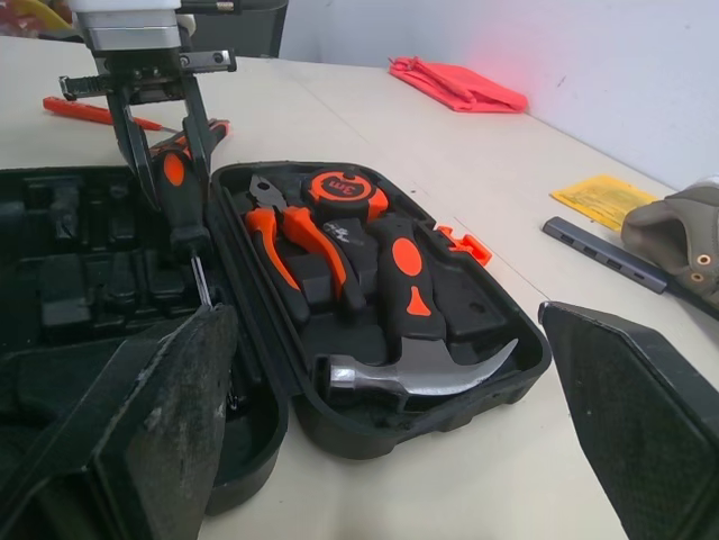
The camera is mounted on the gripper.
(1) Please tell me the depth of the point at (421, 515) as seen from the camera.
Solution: ~173 millimeters
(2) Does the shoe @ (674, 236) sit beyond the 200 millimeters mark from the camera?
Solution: yes
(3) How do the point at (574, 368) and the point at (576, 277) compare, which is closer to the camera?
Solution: the point at (574, 368)
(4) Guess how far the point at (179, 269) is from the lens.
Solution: ~230 millimeters
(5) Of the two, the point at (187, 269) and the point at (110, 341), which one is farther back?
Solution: the point at (187, 269)
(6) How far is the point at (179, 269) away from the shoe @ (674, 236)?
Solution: ~399 millimeters
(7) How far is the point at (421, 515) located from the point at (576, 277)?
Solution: ~247 millimeters
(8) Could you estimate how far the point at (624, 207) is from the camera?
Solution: ~494 millimeters
